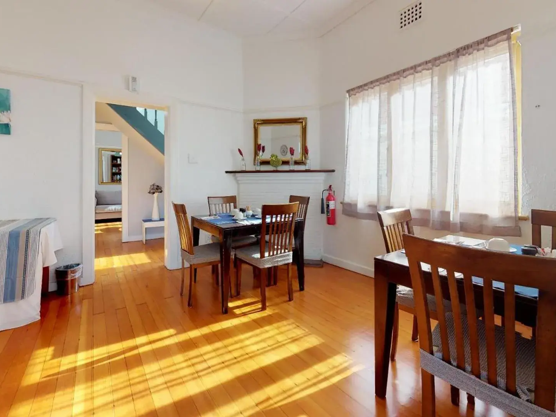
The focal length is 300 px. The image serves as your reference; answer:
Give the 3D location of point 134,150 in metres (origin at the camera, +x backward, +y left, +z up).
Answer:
(-5.46, 2.68, 1.08)

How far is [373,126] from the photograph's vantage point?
3358 mm

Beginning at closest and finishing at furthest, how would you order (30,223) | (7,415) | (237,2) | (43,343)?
(7,415) < (43,343) < (30,223) < (237,2)

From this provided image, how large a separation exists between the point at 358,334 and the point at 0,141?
140 inches

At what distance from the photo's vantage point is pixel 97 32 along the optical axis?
314 cm

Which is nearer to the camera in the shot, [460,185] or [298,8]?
[460,185]

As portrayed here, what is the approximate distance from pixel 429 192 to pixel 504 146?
0.66 m

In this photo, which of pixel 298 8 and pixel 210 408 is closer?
pixel 210 408

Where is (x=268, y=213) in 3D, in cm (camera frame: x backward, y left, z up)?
(-251, 9, -4)

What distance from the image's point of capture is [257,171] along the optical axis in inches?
158

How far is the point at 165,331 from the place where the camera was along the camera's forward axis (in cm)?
219

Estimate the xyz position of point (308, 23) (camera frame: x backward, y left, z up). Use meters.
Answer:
(-3.88, -0.39, 2.40)

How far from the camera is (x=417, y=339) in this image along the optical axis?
83.1 inches

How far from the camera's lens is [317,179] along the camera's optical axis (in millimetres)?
3979

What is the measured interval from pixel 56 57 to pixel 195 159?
1714mm

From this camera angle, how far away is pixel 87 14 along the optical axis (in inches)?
121

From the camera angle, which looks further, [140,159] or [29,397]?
[140,159]

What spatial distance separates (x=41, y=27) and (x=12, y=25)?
0.22m

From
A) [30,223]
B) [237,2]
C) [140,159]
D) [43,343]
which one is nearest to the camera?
[43,343]

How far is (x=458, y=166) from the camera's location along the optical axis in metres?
2.56

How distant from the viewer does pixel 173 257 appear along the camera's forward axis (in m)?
3.73

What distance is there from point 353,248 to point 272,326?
1767 mm

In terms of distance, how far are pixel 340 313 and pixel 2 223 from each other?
3023 millimetres
